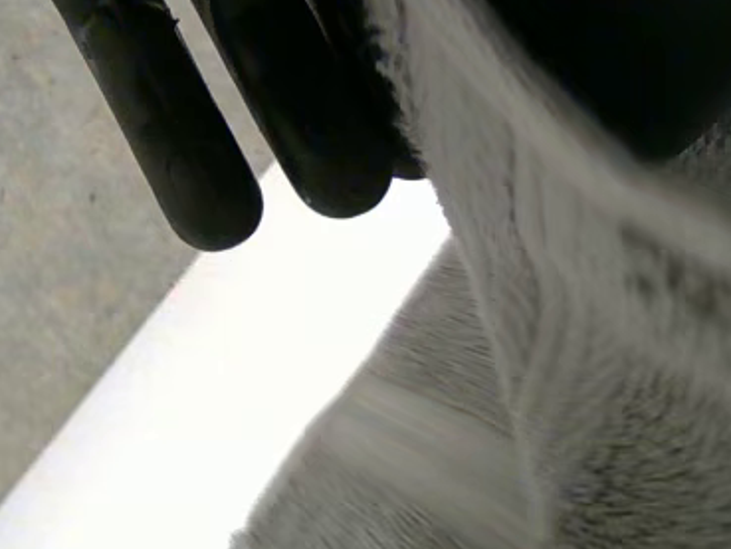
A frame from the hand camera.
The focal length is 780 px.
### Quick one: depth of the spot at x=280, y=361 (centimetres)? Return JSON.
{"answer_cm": 48.0}

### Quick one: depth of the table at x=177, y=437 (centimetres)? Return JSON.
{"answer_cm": 51.3}

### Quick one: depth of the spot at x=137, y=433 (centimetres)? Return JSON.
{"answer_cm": 55.8}

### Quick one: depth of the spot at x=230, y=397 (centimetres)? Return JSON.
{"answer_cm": 49.4}

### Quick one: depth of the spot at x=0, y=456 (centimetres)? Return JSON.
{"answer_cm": 65.9}

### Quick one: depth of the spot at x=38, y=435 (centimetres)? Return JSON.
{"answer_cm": 66.8}

